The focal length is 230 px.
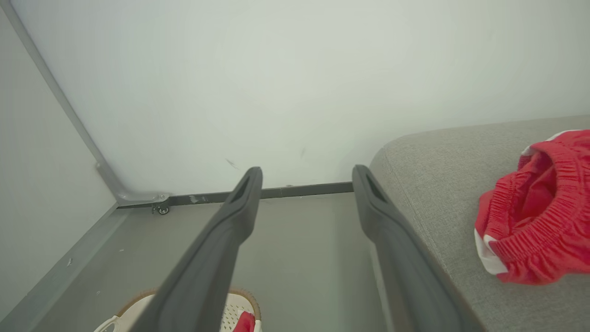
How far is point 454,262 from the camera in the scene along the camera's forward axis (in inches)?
9.46

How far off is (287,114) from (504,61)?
627mm

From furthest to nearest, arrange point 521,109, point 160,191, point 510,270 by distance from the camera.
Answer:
point 160,191 → point 521,109 → point 510,270

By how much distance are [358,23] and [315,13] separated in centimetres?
11.3

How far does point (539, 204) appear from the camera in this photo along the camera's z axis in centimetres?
21.3

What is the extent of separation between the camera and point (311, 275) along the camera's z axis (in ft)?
2.06

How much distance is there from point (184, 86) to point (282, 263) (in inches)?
24.21

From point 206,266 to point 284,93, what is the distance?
67.1 centimetres

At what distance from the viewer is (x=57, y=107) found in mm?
709

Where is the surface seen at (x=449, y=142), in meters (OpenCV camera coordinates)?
(0.276, -0.040, 0.401)

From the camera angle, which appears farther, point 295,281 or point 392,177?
point 295,281

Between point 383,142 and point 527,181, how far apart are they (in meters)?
0.54

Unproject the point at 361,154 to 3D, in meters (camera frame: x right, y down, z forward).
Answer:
(0.234, -0.037, 0.791)

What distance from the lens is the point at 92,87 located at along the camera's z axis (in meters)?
0.71

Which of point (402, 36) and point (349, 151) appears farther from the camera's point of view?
point (349, 151)

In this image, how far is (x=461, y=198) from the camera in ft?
0.95

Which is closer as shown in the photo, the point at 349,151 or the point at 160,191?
the point at 349,151

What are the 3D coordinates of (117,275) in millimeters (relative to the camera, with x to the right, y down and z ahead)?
(-568, 355, 708)

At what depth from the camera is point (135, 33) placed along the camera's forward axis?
620 mm

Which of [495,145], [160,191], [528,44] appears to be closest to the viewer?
[495,145]

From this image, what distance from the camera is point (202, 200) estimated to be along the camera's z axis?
94.4 cm

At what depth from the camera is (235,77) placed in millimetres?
672

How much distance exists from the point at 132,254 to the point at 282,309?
0.57 meters
